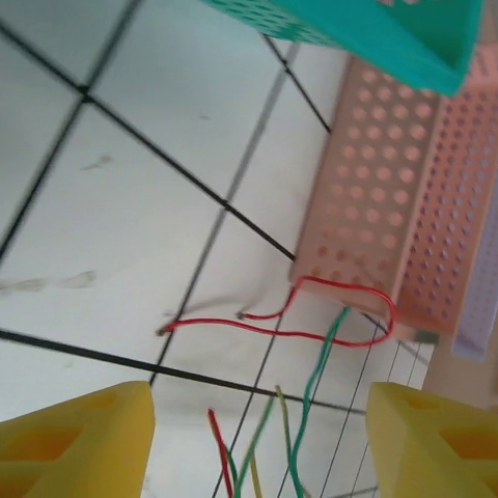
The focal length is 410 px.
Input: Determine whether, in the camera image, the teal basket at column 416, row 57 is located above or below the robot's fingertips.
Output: above
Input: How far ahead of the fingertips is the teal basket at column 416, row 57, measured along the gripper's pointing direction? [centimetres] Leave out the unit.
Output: 10.1
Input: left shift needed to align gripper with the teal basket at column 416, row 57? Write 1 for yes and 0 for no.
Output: 0
